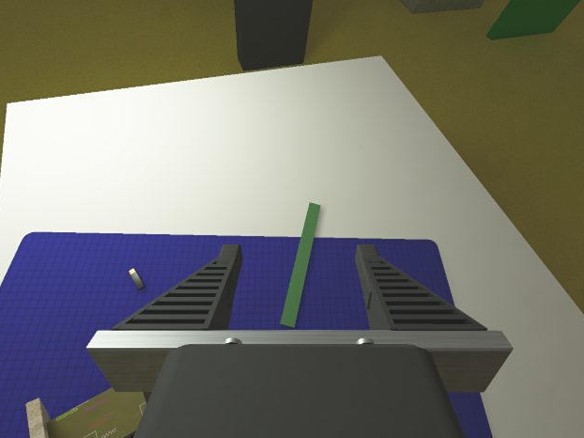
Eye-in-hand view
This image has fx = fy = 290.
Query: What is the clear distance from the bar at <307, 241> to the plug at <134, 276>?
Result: 20.7cm
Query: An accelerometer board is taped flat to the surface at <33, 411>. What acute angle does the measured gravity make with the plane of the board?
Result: 65°
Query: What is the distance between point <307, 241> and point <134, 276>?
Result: 27.0cm
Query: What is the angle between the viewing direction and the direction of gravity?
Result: 28°
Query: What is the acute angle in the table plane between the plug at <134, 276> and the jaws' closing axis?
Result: 50°
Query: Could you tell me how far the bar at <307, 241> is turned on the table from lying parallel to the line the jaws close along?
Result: 77°
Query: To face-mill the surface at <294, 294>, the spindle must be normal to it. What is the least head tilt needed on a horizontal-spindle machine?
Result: 90°
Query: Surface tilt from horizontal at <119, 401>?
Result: 0°
